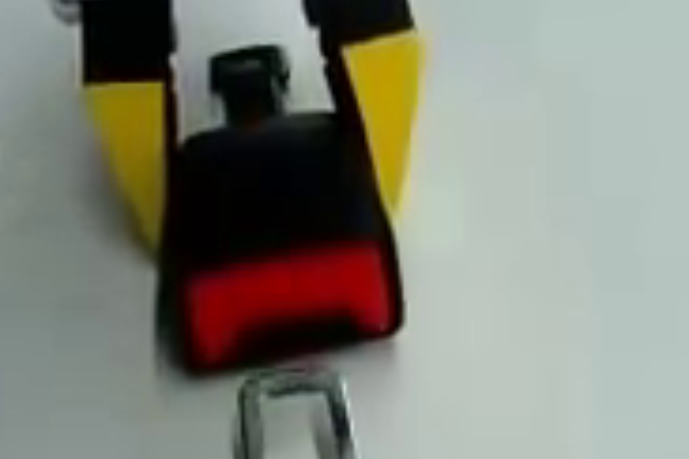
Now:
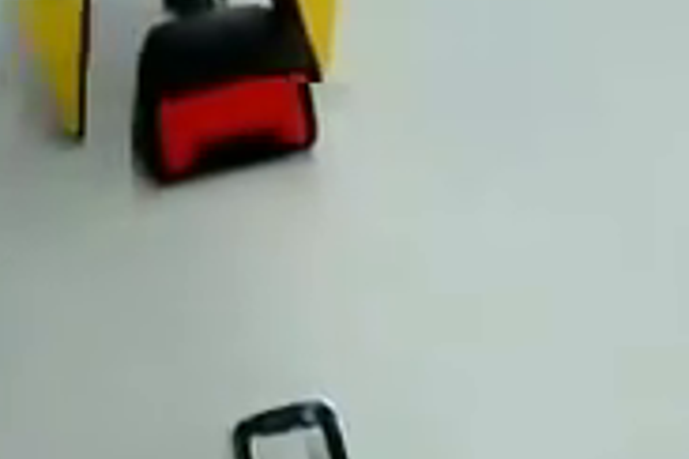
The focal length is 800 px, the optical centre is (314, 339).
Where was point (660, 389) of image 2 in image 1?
out of view
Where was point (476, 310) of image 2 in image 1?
out of view
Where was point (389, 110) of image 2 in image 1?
[490, 273]
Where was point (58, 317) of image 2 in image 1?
out of view
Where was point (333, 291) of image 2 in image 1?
out of view
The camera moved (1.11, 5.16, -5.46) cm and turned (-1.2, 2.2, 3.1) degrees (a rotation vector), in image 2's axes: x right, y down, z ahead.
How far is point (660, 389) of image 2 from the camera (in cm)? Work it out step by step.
In image 1: out of view, so can't triangulate
Depth by eye: about 16.7 cm
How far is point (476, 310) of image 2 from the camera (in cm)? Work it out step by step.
In image 1: out of view, so can't triangulate
Depth by eye: about 18.8 cm
